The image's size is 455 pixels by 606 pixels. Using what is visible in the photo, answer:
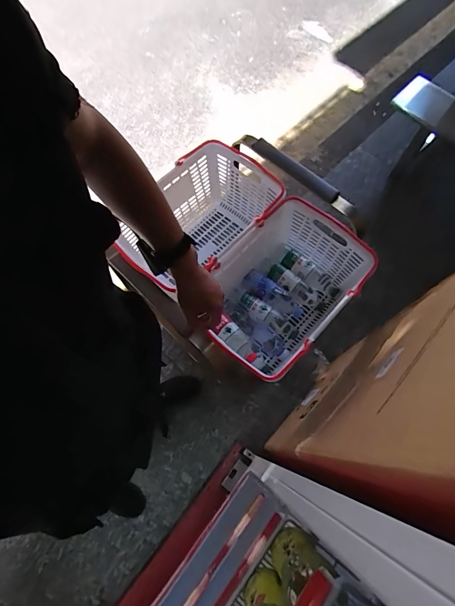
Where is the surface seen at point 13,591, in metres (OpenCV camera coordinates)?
(-0.707, 0.952, 1.192)

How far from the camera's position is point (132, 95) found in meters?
1.850

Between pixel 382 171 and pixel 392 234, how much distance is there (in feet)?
1.553

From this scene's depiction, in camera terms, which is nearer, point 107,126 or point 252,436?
point 107,126

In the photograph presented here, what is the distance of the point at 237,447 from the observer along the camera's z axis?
1181mm

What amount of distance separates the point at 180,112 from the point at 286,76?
2.058ft

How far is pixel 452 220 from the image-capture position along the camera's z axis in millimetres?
1822

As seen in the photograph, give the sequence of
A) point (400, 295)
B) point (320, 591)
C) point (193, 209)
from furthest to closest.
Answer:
point (400, 295)
point (193, 209)
point (320, 591)

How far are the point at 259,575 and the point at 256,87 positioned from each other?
6.688ft

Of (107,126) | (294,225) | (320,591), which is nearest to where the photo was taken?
(320,591)

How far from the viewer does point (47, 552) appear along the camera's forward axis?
3.949ft

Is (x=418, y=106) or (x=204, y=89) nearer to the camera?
(x=418, y=106)

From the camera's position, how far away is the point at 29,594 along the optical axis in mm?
1199

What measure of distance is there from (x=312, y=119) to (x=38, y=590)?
2.307 metres

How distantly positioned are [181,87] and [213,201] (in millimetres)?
1064

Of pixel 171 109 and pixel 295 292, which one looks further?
pixel 171 109

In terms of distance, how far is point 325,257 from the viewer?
101.5 centimetres

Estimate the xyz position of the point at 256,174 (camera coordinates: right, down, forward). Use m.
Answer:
(0.079, -0.347, 0.974)

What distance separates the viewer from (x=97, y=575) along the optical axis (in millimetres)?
1202

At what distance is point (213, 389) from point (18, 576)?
2.929ft

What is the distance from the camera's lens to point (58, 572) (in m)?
1.191

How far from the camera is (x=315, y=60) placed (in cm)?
189.7

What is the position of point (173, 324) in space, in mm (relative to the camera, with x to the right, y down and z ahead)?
(-124, 50, 824)
